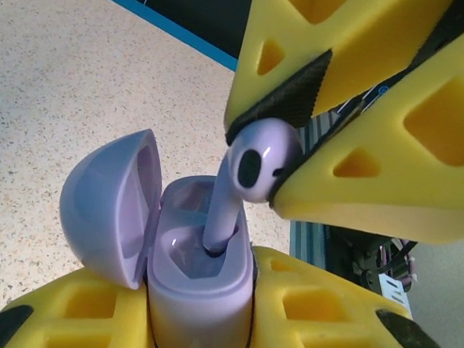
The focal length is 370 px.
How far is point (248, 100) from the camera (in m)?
0.07
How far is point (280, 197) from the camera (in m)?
0.06
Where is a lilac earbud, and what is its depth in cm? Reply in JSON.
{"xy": [259, 166], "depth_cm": 6.1}
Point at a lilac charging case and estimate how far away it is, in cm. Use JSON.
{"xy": [198, 286], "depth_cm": 6.3}
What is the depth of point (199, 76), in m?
0.58
